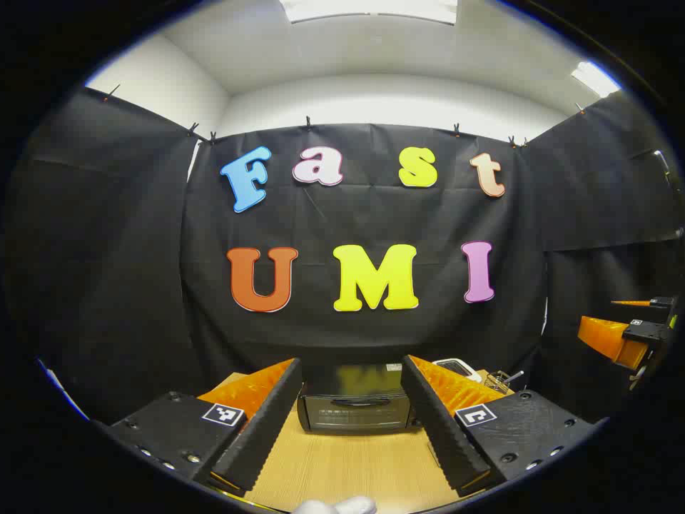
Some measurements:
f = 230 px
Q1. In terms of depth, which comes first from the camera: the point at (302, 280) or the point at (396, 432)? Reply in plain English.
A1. the point at (396, 432)

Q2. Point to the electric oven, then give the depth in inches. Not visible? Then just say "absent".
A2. (356, 405), 15.9 inches

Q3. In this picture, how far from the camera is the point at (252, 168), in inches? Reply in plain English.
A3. Around 36.7 inches.

